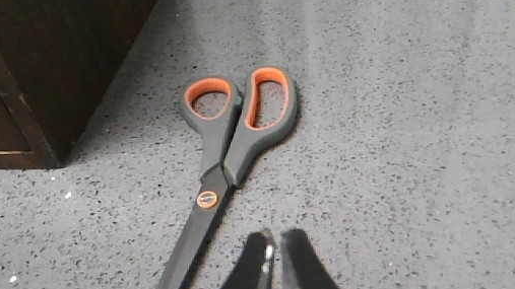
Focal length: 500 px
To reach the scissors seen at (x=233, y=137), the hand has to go left.
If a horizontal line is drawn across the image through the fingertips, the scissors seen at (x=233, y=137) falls above it.
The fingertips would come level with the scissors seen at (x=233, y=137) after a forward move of 7 in.
